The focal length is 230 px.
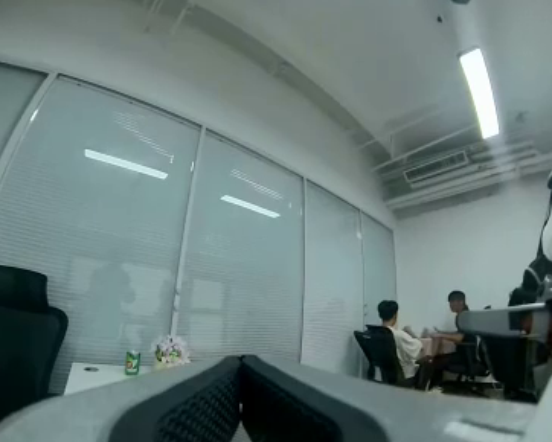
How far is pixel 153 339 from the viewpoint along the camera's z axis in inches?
40.58

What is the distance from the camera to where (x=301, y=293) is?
1.881 m

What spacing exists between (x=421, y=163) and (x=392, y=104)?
1.075 m

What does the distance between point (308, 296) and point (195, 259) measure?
107.8 cm

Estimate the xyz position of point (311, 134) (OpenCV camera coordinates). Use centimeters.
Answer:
(42.7, -100.8, 266.4)

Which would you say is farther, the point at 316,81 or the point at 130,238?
the point at 316,81

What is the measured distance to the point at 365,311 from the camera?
2.567 meters

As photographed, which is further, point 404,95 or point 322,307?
point 404,95

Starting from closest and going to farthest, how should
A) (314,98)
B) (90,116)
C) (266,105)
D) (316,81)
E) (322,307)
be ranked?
(90,116) → (322,307) → (266,105) → (316,81) → (314,98)

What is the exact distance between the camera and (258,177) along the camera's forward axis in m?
1.885

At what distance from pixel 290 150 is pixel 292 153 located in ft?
0.116

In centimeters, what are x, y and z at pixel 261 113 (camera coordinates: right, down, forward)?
(-12.1, -103.6, 213.9)

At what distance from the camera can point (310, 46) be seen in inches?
81.11

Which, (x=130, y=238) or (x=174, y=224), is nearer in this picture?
(x=130, y=238)

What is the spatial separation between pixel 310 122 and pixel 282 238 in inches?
63.17

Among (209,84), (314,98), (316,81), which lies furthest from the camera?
(314,98)

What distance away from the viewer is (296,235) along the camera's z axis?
6.624 ft

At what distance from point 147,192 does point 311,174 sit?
5.488ft

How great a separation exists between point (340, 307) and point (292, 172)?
142.6 cm

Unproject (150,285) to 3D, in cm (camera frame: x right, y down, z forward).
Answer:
(-68.5, 34.8, 110.6)

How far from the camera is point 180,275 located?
1.232m

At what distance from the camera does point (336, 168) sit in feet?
9.281

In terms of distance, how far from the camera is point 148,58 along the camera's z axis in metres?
1.443
